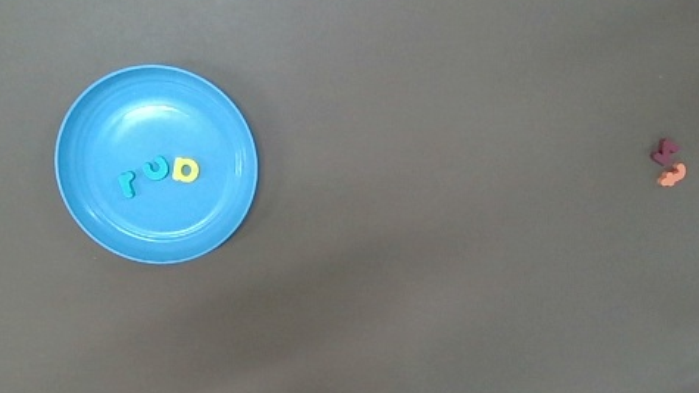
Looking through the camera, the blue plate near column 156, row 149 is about 57.5 centimeters away.
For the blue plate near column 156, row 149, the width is 19.8 centimeters.
